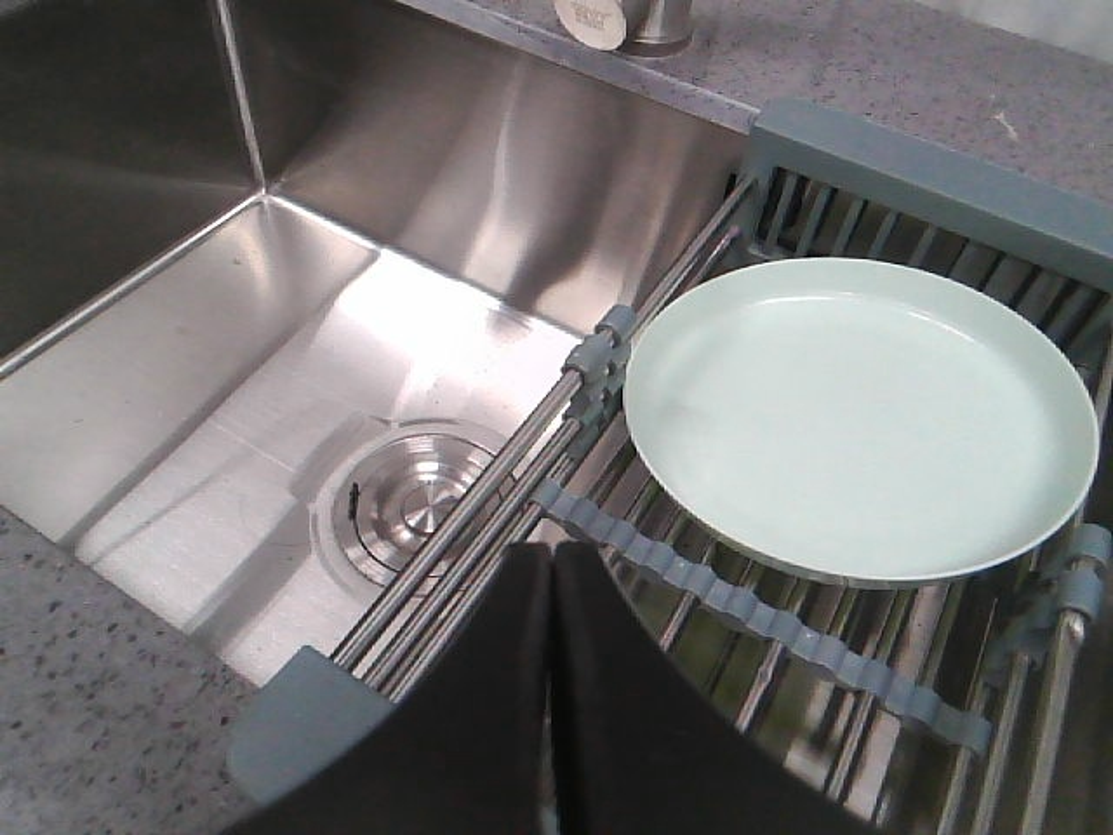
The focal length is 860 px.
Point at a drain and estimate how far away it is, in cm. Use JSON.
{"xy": [400, 487], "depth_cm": 49.7}
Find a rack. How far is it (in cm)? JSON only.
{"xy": [832, 183], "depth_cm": 40.0}
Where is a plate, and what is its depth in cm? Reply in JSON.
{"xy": [863, 421], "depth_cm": 34.7}
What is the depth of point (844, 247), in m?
0.415
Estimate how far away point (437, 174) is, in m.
0.563
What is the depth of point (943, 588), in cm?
31.9
